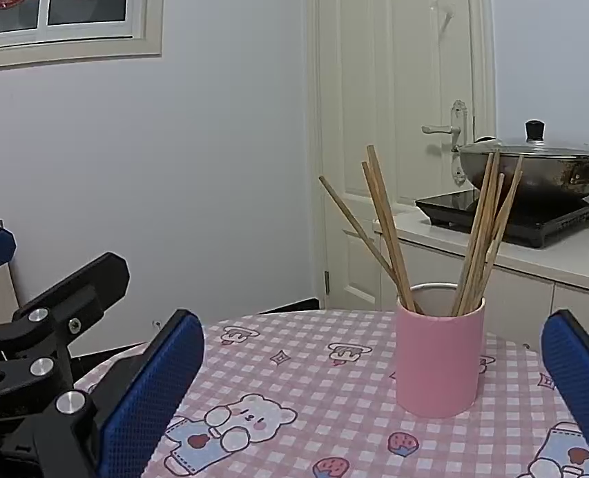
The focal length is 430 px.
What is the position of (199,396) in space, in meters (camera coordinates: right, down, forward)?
(-0.104, 0.165, 0.422)

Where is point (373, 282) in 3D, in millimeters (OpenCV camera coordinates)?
(314, 176, 1686)

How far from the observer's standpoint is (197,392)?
1.409 feet

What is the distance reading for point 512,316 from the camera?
22.62 inches

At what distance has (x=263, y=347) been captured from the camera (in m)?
0.518

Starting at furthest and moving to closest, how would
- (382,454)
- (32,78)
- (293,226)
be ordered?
1. (293,226)
2. (32,78)
3. (382,454)

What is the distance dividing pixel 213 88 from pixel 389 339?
4.692 ft

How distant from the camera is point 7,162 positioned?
4.388ft

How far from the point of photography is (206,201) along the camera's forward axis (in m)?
1.745

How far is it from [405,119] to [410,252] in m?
0.759

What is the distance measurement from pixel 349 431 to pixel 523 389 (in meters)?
0.180

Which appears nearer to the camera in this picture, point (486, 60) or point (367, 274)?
point (486, 60)

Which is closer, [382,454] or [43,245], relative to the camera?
[382,454]

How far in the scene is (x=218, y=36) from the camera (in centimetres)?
160.6

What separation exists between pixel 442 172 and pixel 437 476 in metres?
1.111

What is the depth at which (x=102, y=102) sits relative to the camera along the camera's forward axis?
1467 mm

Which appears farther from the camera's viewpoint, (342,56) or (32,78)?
(342,56)

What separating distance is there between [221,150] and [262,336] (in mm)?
1301

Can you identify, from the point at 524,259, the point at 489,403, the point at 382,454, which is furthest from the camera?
the point at 524,259

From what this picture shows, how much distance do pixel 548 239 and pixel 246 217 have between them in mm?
1371

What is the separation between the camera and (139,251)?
5.425ft

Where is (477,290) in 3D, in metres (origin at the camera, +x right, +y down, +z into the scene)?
(0.161, 0.049, 0.356)

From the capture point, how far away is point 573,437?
27.9 cm
